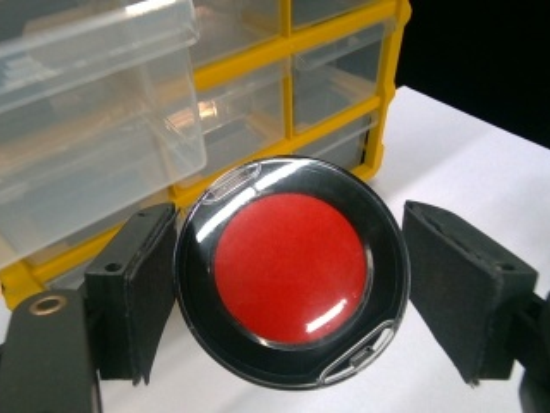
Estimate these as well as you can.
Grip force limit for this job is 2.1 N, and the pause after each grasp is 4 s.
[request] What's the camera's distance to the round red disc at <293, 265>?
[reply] I'd say 3.1 inches.
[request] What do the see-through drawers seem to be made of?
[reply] Clear plastic
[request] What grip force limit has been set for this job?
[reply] 2.1 N
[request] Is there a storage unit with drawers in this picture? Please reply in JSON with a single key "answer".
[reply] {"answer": "yes"}
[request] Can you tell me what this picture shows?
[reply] A round black case with a red circle in its middle sits between two dark gripper fingers, with a yellow-framed cabinet of clear drawers behind it on a white surface.
